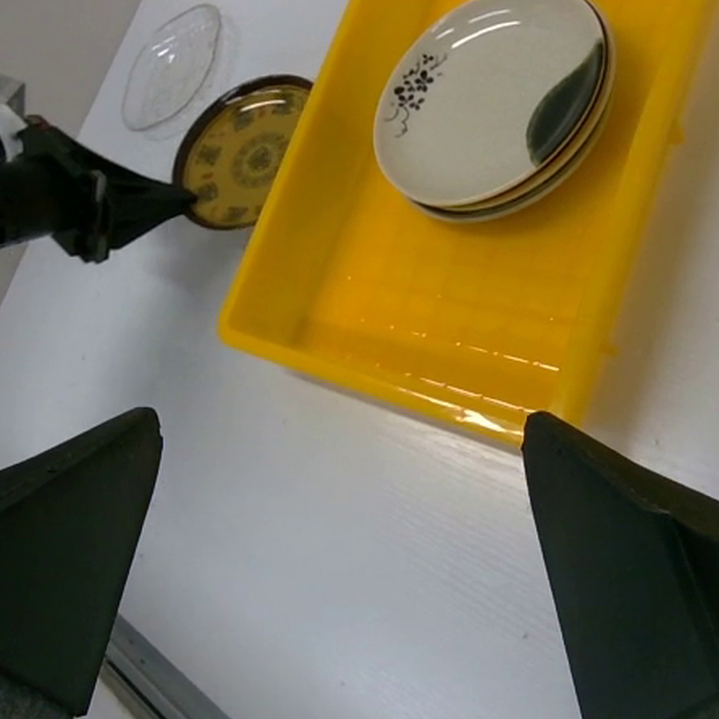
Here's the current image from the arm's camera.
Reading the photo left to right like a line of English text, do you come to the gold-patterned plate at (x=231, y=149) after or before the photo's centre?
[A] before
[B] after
[A]
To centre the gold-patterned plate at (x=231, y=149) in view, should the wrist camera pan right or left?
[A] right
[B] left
[B]
